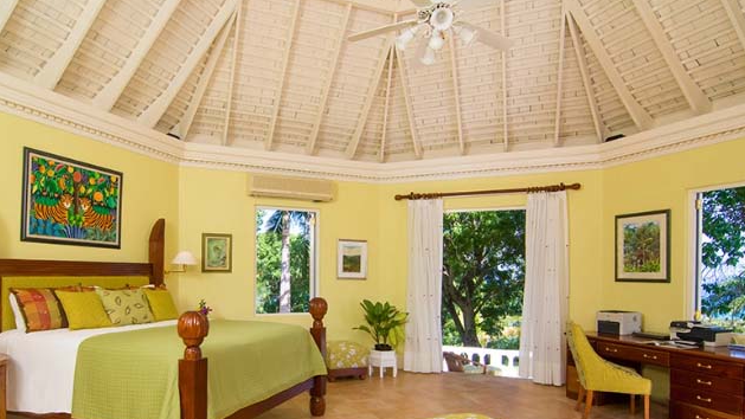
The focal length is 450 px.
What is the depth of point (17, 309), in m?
3.81
